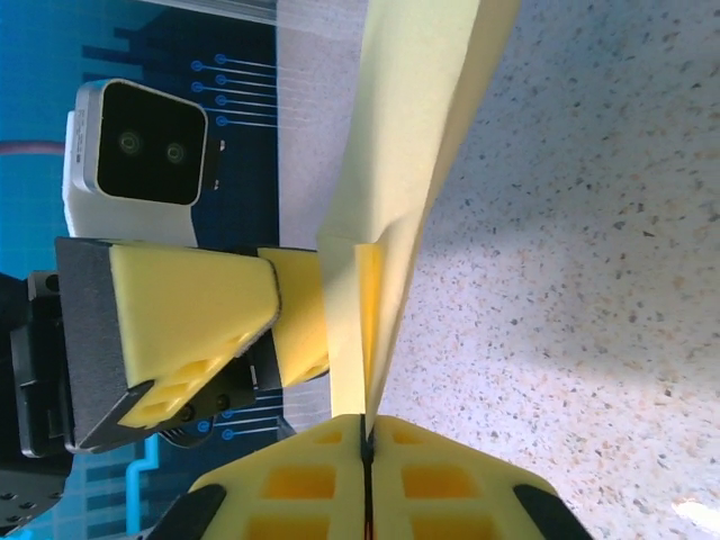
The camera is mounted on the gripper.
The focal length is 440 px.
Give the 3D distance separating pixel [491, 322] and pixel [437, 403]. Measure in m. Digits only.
0.08
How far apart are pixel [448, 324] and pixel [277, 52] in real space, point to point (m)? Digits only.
0.67
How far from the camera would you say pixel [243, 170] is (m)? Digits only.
0.76
